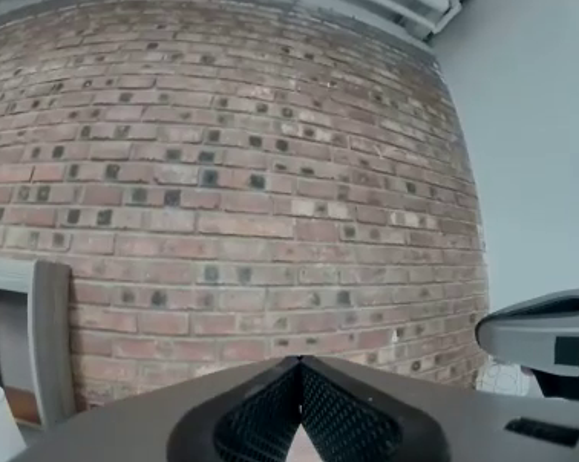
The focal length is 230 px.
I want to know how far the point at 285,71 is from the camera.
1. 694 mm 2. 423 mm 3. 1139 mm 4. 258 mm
1. 694 mm
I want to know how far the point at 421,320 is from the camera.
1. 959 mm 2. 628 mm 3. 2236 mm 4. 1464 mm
2. 628 mm
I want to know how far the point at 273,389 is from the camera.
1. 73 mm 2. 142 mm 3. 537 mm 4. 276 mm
1. 73 mm
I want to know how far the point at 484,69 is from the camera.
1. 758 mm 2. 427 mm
1. 758 mm
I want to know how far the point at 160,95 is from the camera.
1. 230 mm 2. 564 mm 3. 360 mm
2. 564 mm
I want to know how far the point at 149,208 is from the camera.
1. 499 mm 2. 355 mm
1. 499 mm
